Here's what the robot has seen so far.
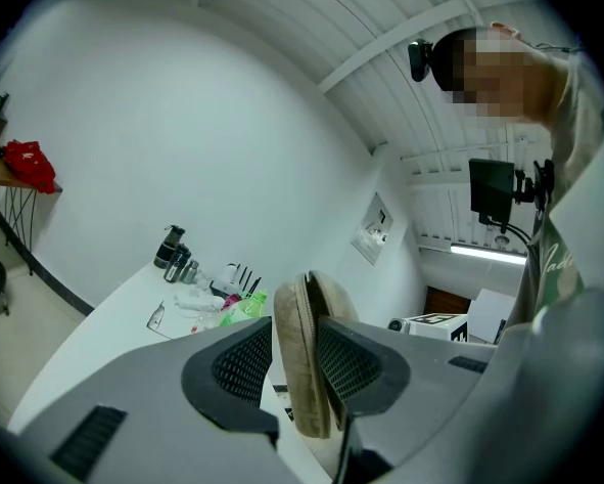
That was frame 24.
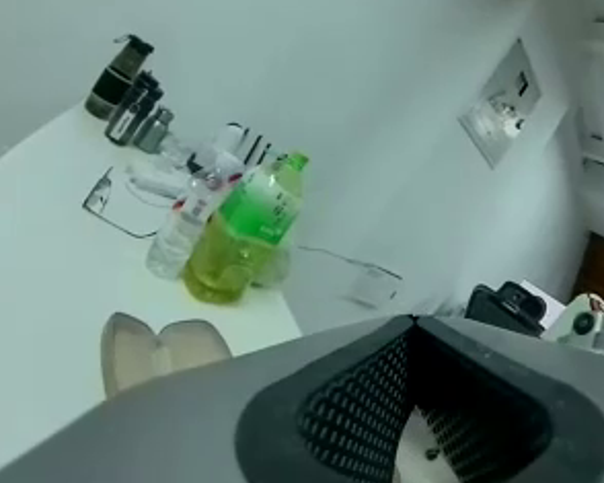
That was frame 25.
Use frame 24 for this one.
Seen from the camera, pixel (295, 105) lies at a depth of 3.5 feet.
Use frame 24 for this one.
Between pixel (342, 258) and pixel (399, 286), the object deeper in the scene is pixel (399, 286).
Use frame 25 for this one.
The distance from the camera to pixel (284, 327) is 2.1 feet.
